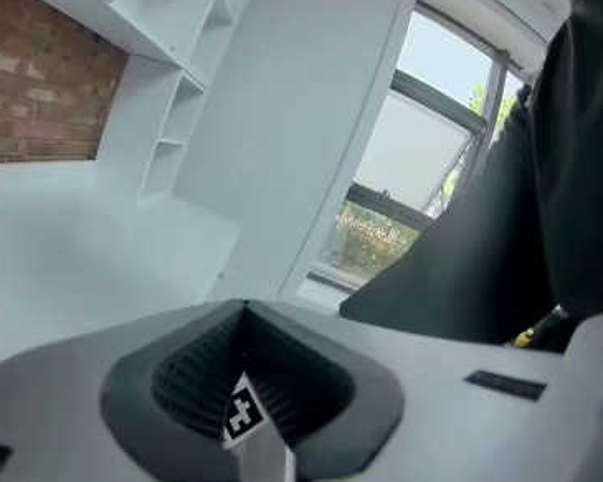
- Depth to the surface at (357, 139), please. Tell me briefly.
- It's about 52.9 inches away.
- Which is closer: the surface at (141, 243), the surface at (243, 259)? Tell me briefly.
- The surface at (141, 243) is the nearer one.
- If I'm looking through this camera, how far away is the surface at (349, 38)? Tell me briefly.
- The depth is 45.2 inches.
